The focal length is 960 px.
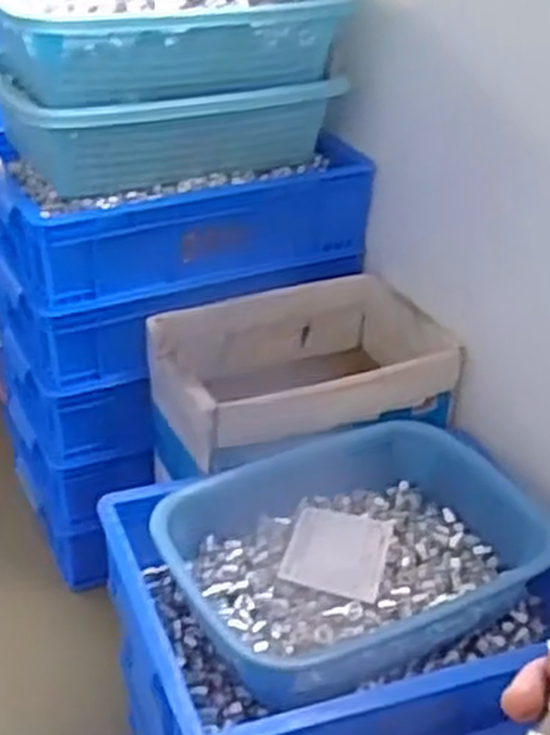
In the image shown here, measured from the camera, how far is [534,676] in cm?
37.2

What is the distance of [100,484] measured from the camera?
45.65 inches

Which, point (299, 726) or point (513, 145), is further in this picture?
point (513, 145)

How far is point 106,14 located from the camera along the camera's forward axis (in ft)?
3.276

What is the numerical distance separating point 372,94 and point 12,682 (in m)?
0.818

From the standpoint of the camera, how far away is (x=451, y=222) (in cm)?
111.2

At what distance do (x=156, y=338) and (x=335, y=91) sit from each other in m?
0.354

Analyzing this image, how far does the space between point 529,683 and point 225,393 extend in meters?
0.745

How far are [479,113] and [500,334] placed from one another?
0.784 ft

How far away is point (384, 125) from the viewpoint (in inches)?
45.70

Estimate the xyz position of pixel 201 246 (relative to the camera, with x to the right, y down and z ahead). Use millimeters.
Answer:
(-84, -137, 1090)

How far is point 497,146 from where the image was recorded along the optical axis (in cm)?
105.4

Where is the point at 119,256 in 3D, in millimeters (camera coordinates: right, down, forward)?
(-169, -121, 1043)

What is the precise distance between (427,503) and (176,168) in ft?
1.499

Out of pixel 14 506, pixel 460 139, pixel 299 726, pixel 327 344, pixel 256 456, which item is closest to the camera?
pixel 299 726

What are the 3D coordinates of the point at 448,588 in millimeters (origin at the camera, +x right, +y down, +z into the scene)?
(158, 202, 882)

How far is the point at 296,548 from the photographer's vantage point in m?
0.897

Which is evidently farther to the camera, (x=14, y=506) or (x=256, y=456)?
(x=14, y=506)

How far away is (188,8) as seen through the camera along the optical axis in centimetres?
101.5

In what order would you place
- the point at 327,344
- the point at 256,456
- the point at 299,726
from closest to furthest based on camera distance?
the point at 299,726
the point at 256,456
the point at 327,344

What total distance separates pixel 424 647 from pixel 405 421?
261 mm

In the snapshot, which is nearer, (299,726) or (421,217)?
(299,726)

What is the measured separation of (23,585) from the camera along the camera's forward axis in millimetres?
1266
